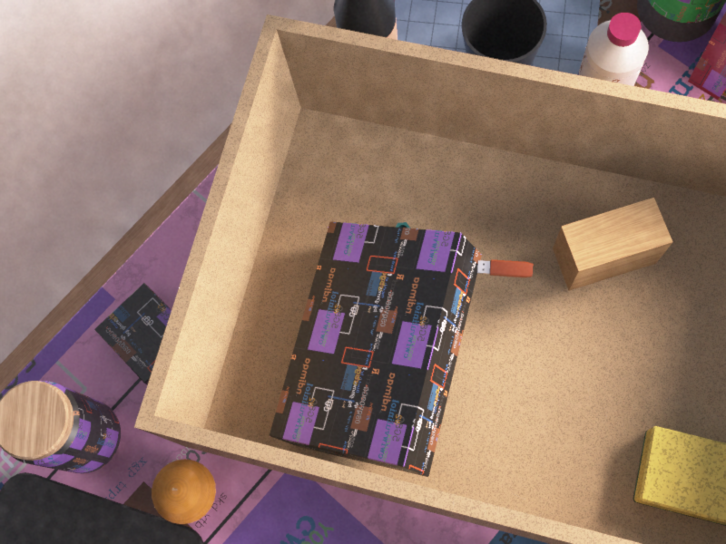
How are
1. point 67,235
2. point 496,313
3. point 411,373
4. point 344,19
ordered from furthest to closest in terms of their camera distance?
point 67,235 > point 496,313 > point 344,19 > point 411,373

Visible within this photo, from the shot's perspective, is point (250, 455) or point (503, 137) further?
point (503, 137)

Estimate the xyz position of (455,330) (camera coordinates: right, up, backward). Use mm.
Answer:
(87, -55, -892)

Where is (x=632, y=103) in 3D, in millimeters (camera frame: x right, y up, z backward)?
(241, 151, -850)

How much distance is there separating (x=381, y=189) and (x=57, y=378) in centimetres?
39.4

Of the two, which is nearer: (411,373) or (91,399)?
(411,373)

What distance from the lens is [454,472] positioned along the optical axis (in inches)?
36.56

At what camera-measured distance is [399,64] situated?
89.3cm

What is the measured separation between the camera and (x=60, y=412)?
0.832 metres

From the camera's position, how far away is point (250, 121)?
0.874 m

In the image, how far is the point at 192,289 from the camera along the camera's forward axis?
825 mm

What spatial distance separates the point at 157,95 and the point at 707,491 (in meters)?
1.003

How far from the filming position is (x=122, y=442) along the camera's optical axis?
0.964 metres

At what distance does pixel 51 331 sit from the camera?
1.655 m

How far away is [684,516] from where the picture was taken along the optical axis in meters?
0.901

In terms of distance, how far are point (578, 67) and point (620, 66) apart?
10.7 cm

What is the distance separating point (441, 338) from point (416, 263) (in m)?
0.077
